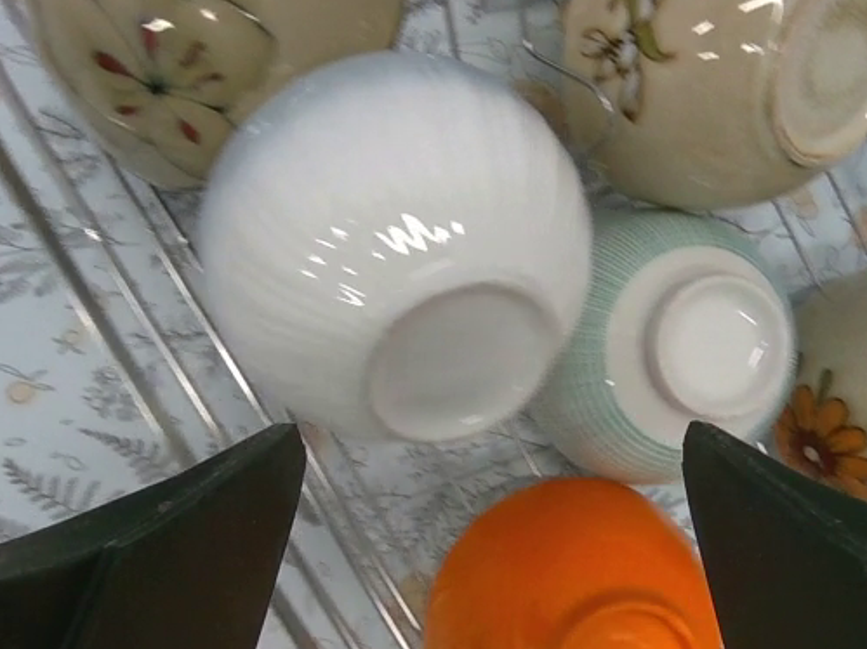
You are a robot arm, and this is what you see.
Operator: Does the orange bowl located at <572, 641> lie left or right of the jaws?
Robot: I'd say right.
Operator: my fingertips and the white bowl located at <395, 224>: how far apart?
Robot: Around 2.1 inches, I'd say.
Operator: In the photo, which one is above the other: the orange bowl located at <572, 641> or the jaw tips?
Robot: In the photo, the jaw tips are above the orange bowl located at <572, 641>.
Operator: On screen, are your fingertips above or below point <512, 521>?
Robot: In the picture, the fingertips are above point <512, 521>.
